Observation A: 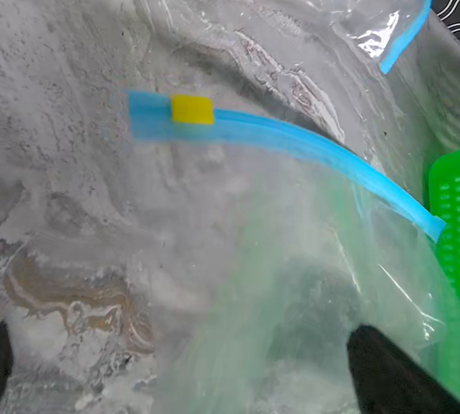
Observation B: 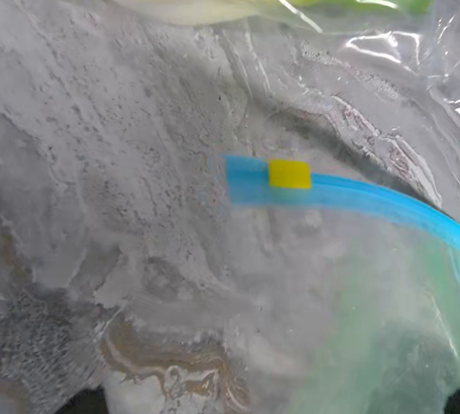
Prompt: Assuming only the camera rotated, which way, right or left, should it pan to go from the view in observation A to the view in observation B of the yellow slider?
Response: left

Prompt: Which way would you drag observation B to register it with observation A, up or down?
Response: up

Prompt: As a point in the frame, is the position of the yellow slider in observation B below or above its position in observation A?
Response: below

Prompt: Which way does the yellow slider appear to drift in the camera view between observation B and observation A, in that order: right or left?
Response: left

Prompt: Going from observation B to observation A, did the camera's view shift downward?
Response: yes

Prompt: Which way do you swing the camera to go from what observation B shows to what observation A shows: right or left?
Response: right

